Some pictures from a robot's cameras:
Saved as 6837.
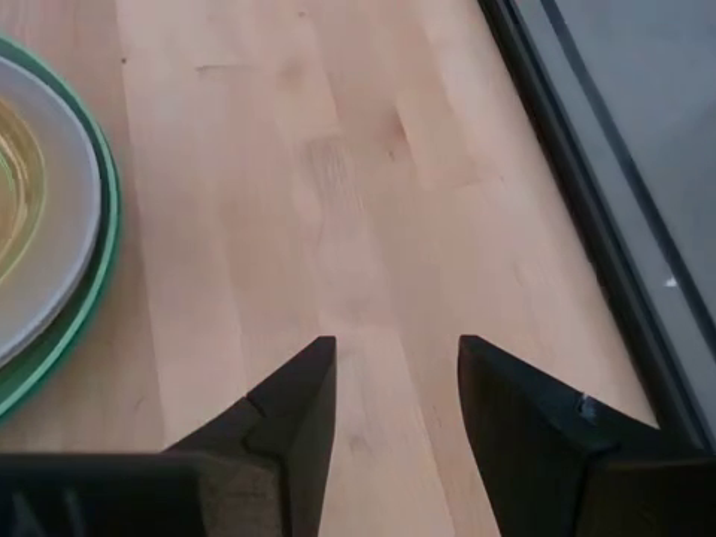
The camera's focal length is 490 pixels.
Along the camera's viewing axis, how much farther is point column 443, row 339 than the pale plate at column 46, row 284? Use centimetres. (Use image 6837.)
9.0

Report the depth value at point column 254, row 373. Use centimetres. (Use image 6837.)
26.5

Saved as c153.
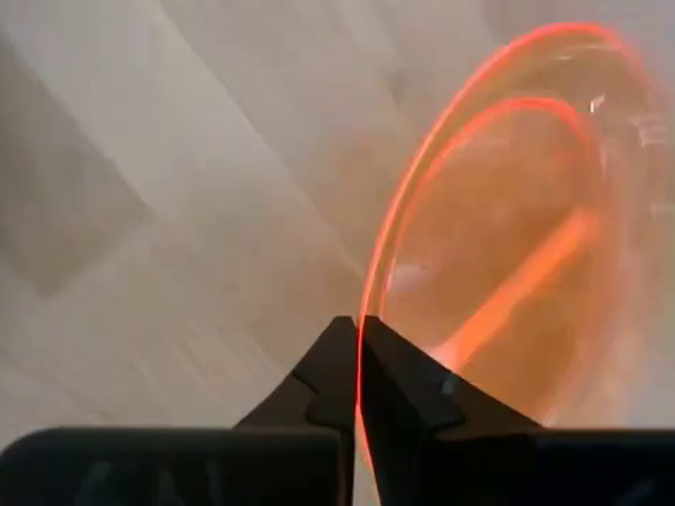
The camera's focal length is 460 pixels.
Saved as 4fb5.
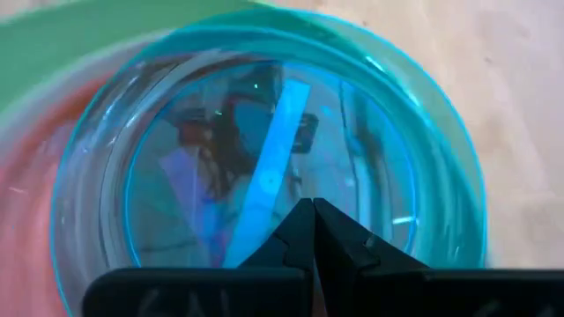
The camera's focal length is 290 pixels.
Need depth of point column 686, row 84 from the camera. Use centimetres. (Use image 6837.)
195.8

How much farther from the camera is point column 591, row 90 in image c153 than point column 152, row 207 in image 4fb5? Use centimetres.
6.0

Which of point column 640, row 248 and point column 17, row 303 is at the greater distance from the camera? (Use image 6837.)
point column 640, row 248

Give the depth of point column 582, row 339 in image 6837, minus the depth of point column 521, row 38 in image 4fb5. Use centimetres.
8.8

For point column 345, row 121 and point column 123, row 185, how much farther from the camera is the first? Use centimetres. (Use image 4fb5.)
2.1

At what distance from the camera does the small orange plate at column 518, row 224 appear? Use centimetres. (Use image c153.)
18.3

